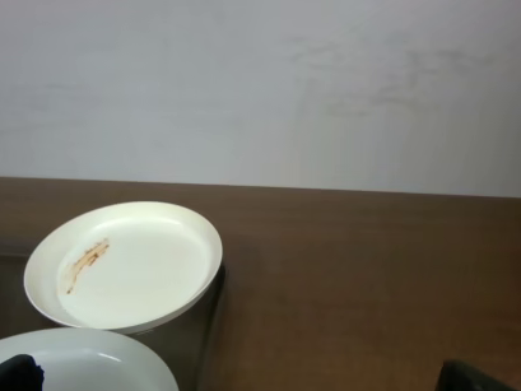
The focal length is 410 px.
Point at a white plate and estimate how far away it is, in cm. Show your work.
Pixel: (121, 268)
Opposite edges: (26, 267), (218, 267)
Span in pixels = 218 − 26 = 192 px
Actual span ≈ 18.5 cm
Depth = focal length × actual span ÷ span in pixels = 410 × 18.5 ÷ 192 = 39.5 cm
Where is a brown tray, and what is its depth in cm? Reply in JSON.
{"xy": [3, 317], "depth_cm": 37.3}
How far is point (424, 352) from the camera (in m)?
0.333
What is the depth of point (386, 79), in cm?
54.3
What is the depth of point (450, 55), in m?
0.520
